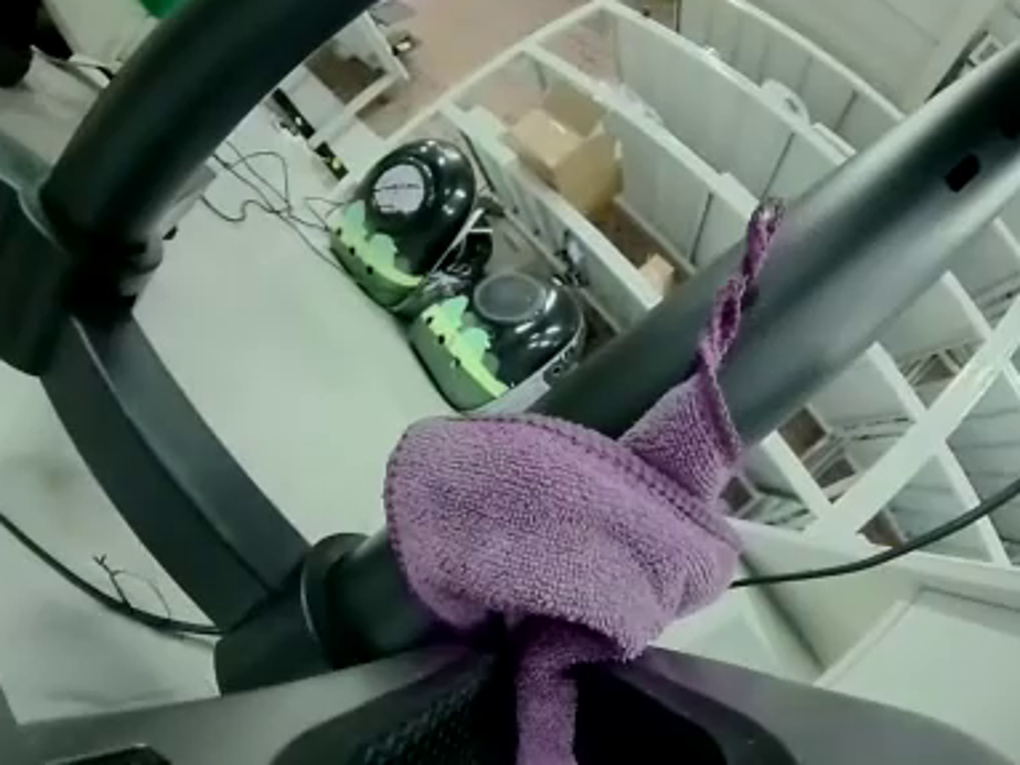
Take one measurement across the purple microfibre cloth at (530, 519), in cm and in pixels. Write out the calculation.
True size ≈ 8.9 cm
Opposite edges: (386, 501), (735, 545)
Size in pixels = sqrt((735 - 386)^2 + (545 - 501)^2) = 352 px
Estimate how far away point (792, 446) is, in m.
1.565
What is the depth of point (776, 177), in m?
1.293
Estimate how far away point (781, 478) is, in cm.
111.4
